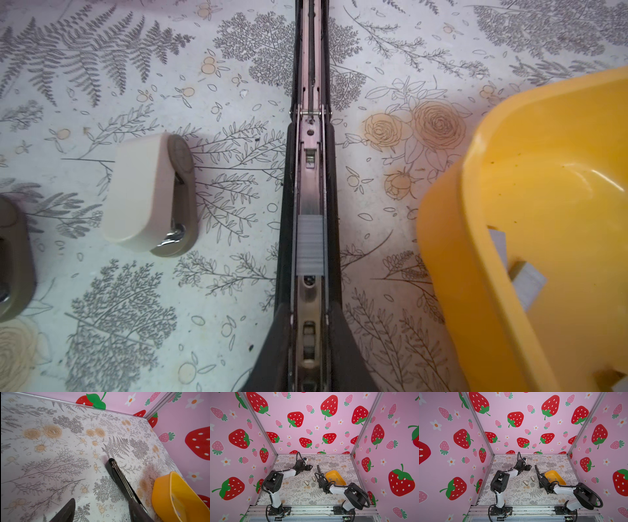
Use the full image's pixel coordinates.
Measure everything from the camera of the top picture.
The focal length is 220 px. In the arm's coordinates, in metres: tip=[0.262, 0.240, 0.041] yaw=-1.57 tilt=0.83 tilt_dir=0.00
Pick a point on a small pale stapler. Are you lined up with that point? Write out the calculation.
Small pale stapler: at (149, 193)
Where the gripper would land, going straight down: (307, 315)
Error right in the image ≈ -0.075 m
Error up in the image ≈ 0.050 m
Image right, in the arm's axes = (cos(yaw), sin(yaw)) = (cos(-1.57), sin(-1.57)) = (0.001, -1.000)
Image up, in the arm's axes = (-sin(yaw), cos(yaw)) = (1.000, 0.001)
Move = error right * image right + error up * image up = -0.075 * (0.001, -1.000) + 0.050 * (1.000, 0.001) = (0.050, 0.075) m
Goal = tip + move = (0.262, 0.240) + (0.050, 0.075) = (0.312, 0.315) m
Length of the move = sqrt(0.050^2 + 0.075^2) = 0.090 m
Lined up (within 0.02 m)? 0.090 >= 0.02, so no
